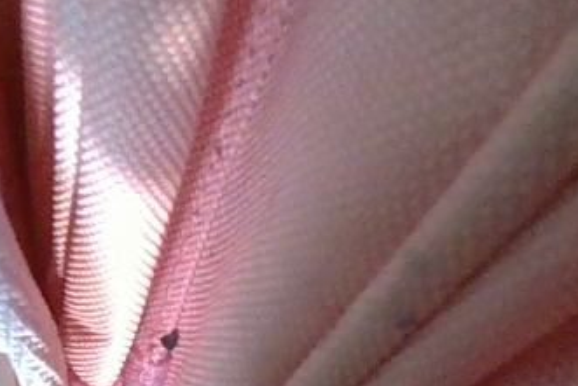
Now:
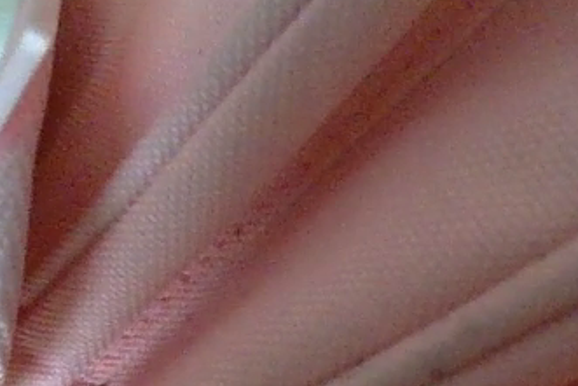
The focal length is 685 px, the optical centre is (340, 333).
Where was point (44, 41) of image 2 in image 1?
out of view
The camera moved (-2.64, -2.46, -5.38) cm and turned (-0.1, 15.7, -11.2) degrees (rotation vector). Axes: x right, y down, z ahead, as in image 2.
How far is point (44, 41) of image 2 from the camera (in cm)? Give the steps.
In image 1: out of view, so can't triangulate
Depth by eye ~ 10.6 cm
